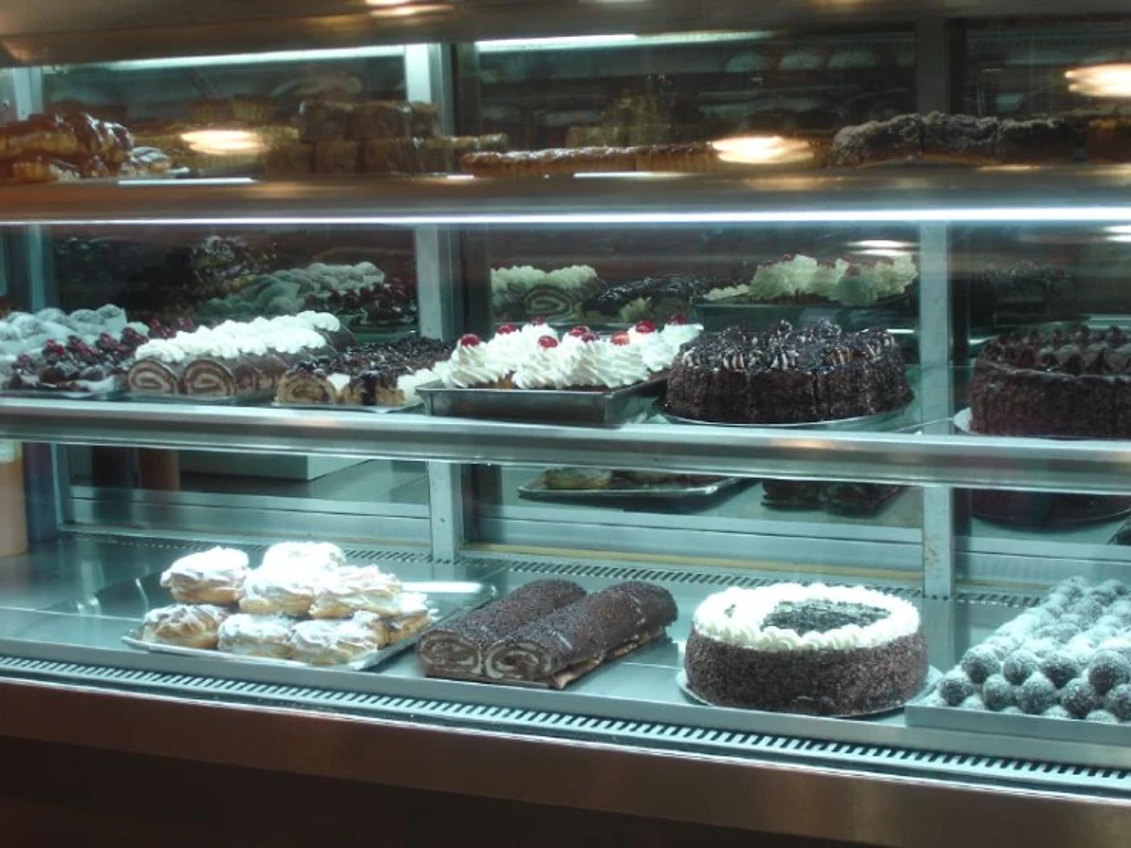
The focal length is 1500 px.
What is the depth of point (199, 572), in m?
3.473
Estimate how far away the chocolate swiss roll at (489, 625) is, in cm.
305.1
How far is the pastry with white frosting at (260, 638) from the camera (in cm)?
321.3
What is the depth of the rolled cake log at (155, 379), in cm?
358.6
